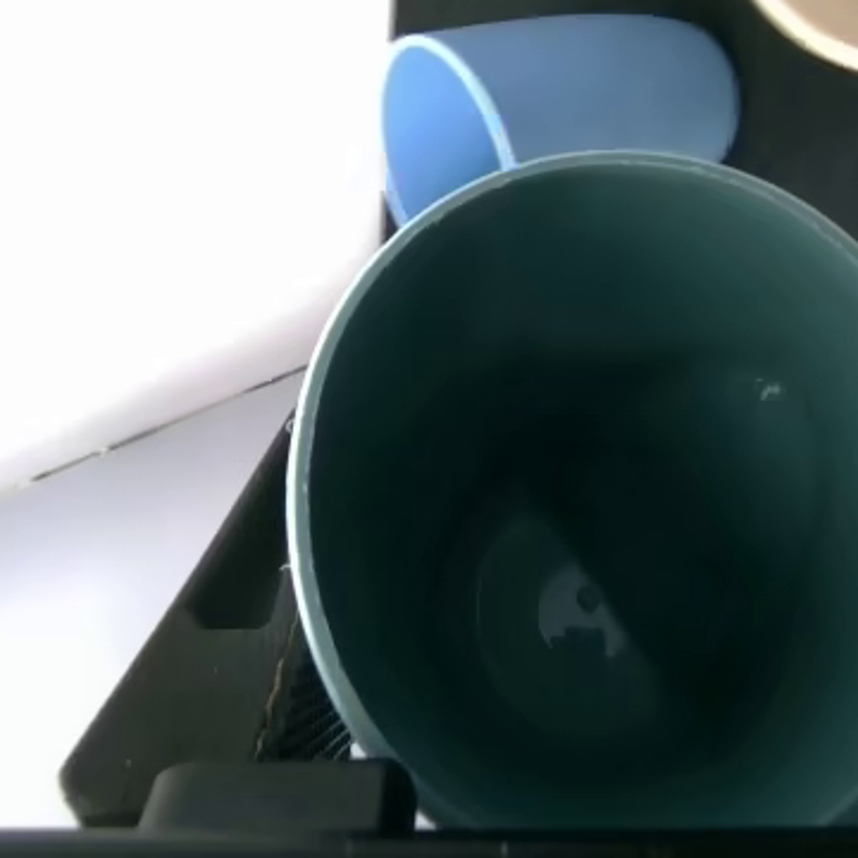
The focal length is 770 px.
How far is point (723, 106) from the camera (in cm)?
24.9
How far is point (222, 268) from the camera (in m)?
0.507
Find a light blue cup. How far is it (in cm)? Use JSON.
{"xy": [515, 91], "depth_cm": 20.3}
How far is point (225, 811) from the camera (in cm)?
6.4
